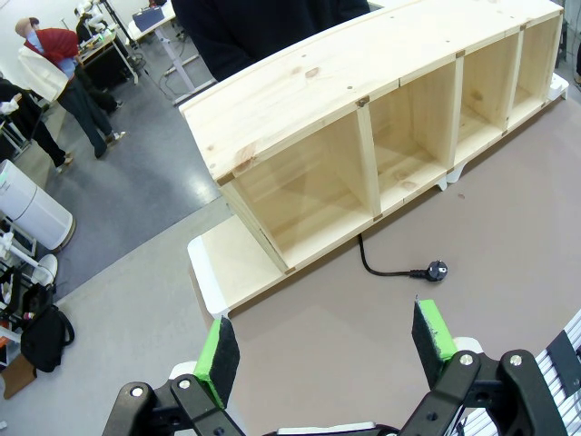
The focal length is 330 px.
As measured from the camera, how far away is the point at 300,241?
0.614m

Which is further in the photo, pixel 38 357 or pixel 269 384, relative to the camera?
pixel 38 357

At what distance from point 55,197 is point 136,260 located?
158.0 centimetres

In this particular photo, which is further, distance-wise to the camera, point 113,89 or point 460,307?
point 113,89

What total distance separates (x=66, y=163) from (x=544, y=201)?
365.6cm

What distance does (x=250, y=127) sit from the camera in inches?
15.71

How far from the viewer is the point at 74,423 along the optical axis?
133.6cm

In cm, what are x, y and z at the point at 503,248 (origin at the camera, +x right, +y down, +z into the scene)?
(41.8, 5.0, 55.2)

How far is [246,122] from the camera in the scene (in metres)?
0.406

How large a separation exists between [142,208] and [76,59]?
157.8 centimetres

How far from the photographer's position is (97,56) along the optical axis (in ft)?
9.935

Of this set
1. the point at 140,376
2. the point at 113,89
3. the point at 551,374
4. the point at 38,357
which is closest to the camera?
the point at 551,374

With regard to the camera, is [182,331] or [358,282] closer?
[358,282]

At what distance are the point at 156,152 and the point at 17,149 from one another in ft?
10.489

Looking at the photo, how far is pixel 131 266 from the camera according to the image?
6.009 feet

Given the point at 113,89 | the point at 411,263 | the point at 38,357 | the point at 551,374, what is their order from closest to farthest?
the point at 551,374
the point at 411,263
the point at 38,357
the point at 113,89

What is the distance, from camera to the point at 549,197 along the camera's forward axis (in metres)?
0.568

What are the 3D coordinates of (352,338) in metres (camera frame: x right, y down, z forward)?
(0.112, 0.207, 0.559)

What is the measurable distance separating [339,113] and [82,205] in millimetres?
2660

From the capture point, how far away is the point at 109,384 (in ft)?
4.714

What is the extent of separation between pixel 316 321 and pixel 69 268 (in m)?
2.190

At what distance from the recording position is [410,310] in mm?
554

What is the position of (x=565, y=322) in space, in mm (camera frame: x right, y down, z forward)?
(508, 183, 435)
